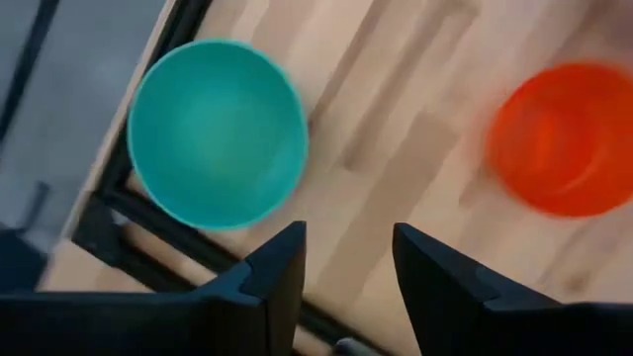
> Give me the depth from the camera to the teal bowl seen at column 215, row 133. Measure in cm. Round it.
That's 31 cm.
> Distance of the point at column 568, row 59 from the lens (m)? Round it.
Roughly 0.26 m.
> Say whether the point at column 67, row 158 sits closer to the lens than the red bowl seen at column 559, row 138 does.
no
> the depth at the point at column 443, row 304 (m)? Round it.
0.07 m, roughly.
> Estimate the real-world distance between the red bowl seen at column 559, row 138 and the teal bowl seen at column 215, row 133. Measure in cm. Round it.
Roughly 31 cm.
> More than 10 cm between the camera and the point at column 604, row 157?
yes
